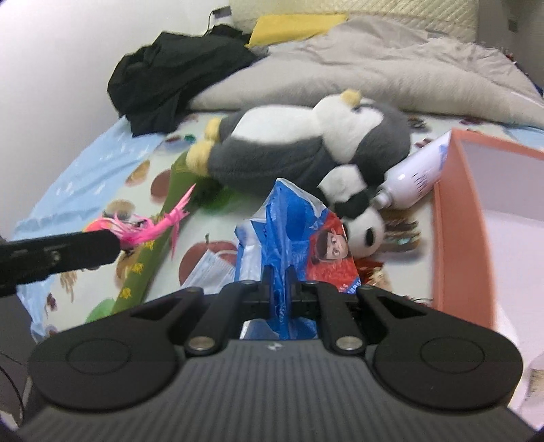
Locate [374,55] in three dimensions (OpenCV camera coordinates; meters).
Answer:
(0.299, -0.472, 0.624)

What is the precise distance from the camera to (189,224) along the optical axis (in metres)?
0.364

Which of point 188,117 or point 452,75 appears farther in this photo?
point 188,117

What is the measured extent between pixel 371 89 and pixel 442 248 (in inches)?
15.30

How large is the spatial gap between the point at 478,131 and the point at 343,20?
4.404ft

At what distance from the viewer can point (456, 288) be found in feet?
0.544

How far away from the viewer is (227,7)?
1.510 meters

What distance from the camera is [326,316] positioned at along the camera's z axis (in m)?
0.070

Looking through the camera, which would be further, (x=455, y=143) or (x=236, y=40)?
(x=236, y=40)

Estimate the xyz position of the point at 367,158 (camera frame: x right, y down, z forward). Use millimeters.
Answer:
(116, -66, 303)

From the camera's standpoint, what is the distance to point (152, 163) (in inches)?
20.15

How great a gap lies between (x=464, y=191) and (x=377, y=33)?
3.004 ft

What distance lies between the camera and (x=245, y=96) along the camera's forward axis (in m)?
0.571

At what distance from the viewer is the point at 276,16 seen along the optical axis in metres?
1.385

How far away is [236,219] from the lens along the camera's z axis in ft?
1.169

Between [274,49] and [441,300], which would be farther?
[274,49]

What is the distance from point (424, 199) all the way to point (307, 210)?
248 mm
